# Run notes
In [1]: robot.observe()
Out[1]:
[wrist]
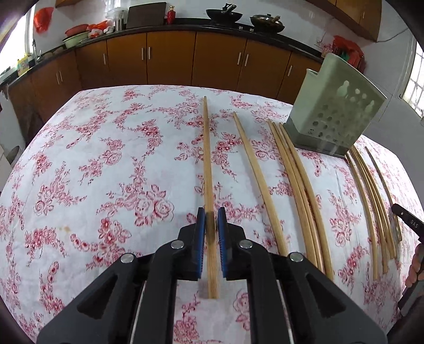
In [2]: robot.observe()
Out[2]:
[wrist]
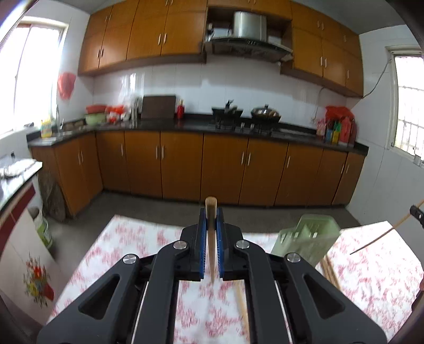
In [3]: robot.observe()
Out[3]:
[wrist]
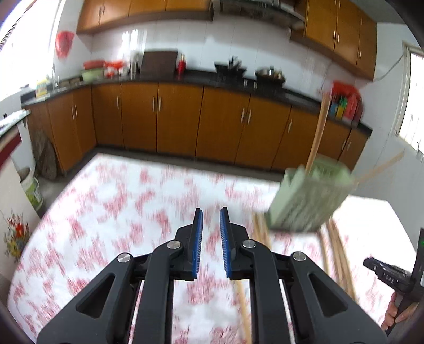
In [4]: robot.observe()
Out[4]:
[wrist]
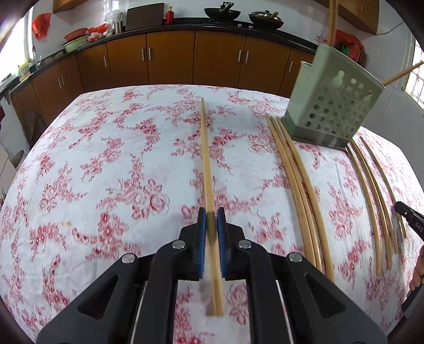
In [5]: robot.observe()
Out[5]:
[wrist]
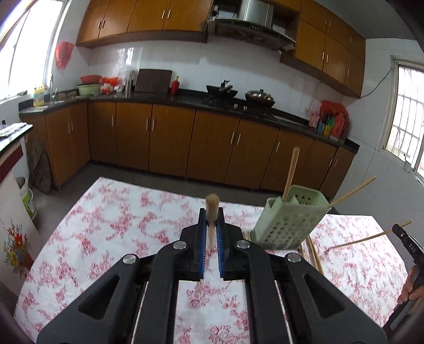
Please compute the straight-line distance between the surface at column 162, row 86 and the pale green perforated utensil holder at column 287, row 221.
roughly 180.3 cm
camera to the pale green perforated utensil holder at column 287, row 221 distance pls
roughly 27.4 cm
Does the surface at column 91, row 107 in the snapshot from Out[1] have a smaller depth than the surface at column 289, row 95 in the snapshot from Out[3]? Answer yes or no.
yes
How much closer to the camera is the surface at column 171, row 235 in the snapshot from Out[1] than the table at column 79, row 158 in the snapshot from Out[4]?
3.5 cm
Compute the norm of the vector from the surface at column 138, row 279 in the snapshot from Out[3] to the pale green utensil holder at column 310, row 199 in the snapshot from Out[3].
roughly 24.1 cm
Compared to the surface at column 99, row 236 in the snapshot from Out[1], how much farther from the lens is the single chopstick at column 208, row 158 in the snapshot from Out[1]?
roughly 6.6 cm
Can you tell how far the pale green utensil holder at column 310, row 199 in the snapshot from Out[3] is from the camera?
roughly 21.5 cm
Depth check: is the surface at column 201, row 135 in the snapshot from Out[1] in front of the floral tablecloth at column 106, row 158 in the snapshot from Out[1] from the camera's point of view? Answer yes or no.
no
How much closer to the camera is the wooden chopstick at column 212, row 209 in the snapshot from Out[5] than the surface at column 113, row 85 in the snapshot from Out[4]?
100.7 cm
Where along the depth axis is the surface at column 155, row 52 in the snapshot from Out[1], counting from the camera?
roughly 94.2 cm
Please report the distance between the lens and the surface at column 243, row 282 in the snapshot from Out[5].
roughly 24.4 cm
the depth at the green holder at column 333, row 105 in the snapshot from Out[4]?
roughly 15.4 cm
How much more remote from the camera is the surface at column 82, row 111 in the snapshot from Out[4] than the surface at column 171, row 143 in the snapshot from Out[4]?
roughly 4.1 cm
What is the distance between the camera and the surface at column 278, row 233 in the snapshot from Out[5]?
roughly 29.4 cm
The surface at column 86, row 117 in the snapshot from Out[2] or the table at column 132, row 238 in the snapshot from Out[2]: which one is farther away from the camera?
the surface at column 86, row 117 in the snapshot from Out[2]
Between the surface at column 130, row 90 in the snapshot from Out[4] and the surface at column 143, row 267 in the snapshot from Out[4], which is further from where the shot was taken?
the surface at column 130, row 90 in the snapshot from Out[4]
